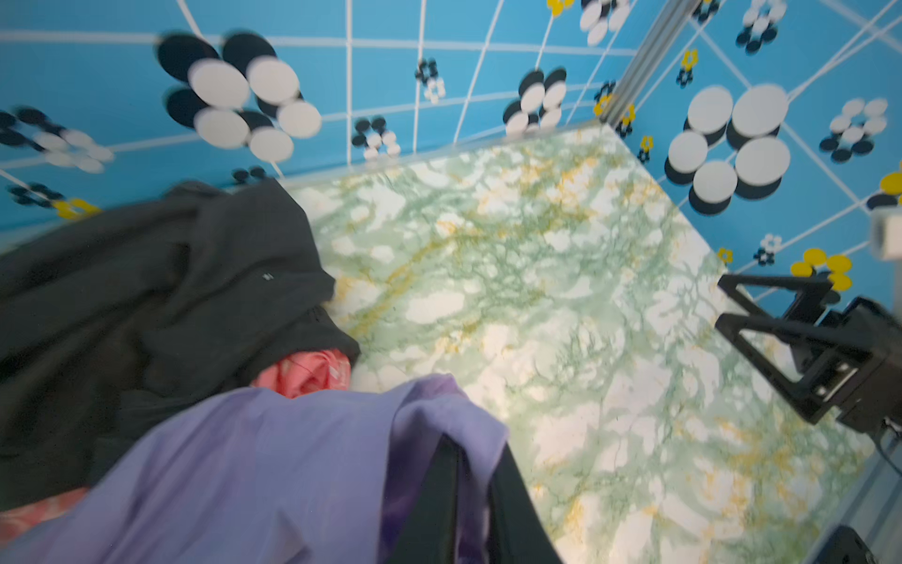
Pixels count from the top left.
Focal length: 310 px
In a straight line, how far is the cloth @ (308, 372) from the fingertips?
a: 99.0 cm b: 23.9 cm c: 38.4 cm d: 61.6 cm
b

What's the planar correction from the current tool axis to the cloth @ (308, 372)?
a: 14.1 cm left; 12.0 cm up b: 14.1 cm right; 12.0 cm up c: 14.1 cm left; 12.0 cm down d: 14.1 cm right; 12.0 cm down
c

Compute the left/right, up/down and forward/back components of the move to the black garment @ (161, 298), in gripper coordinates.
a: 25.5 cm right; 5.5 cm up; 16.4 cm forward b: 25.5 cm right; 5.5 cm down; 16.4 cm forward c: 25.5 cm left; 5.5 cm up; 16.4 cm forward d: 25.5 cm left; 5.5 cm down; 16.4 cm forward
d

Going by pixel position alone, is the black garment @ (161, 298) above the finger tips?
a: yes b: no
a

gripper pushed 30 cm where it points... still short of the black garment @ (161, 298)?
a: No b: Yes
a

